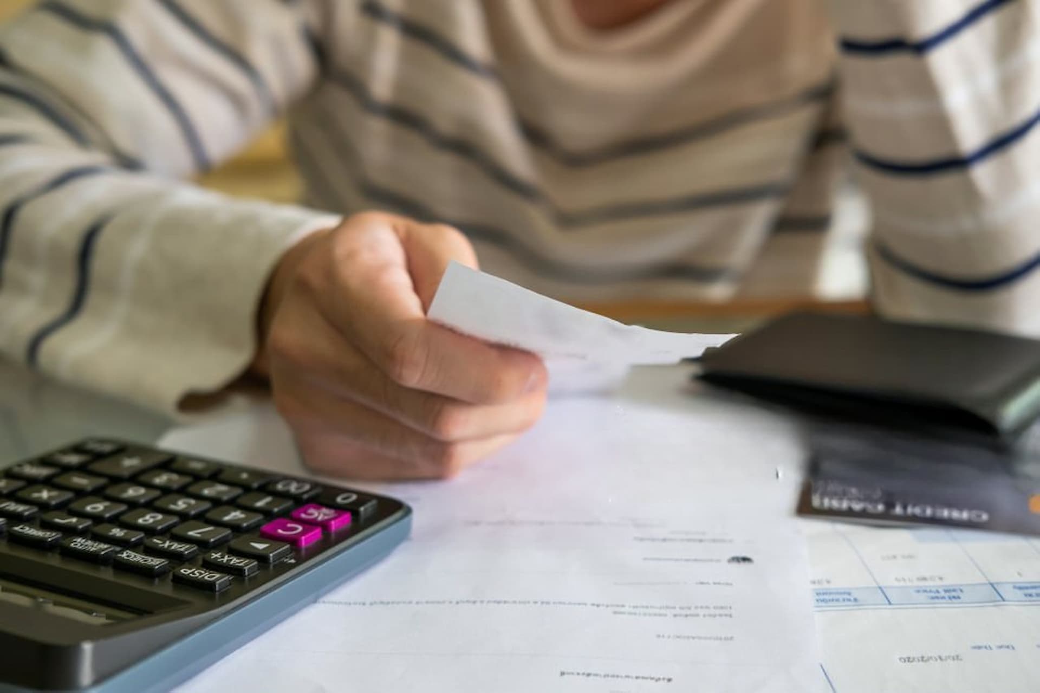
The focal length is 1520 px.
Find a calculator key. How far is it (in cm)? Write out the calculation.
Pixel: (128, 464)
Opposite edges: (88, 468), (169, 457)
Size in the image = sqrt((169 - 88)^2 + (468 - 457)^2) = 82 px
Real size: about 2.3 cm
Depth = focal length * real size / size in the image = 1520 * 2.3 / 82 = 42.6 cm
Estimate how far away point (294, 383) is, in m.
0.462
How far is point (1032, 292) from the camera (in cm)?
58.9
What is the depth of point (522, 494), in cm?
44.0
